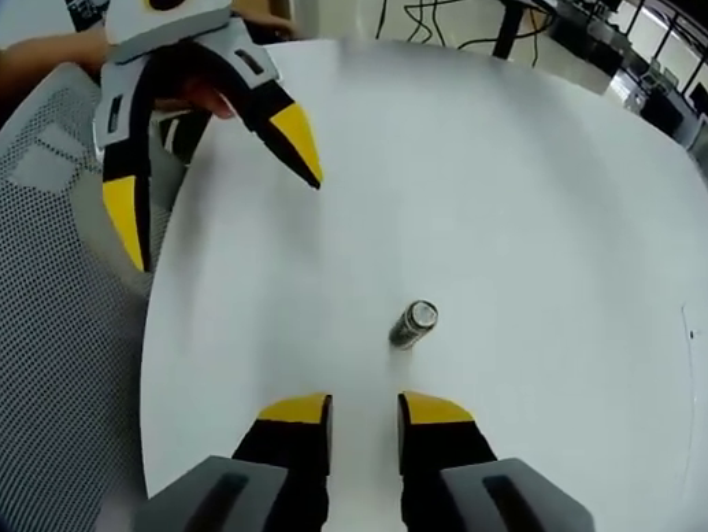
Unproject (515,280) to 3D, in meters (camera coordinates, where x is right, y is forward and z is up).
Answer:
(0.119, 0.190, -0.010)

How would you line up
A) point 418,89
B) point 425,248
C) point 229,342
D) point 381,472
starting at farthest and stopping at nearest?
point 418,89
point 425,248
point 229,342
point 381,472

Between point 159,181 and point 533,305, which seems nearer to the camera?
point 533,305

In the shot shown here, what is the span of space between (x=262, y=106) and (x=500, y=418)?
0.233 meters

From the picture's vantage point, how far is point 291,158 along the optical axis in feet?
0.484

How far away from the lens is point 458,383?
161 millimetres

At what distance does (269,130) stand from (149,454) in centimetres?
22.6

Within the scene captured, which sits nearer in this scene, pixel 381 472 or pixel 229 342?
pixel 381 472

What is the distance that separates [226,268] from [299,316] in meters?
0.065

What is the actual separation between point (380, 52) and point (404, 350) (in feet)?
1.278

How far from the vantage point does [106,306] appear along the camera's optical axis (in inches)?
6.63

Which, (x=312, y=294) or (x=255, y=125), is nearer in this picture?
(x=255, y=125)

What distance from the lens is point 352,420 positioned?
0.498 ft

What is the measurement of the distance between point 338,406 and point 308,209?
13.9cm

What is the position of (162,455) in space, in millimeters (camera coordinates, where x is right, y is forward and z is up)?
(-131, 133, -129)

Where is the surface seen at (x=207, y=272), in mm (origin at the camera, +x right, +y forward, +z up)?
(-105, 190, -4)

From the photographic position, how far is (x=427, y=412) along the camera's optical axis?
0.286ft

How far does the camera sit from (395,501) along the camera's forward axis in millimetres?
129

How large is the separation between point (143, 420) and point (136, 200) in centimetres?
15.1

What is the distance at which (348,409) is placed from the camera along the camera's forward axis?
155 millimetres

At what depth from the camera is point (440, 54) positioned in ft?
1.118

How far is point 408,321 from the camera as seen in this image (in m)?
0.131

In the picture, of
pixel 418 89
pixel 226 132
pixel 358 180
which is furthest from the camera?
pixel 418 89
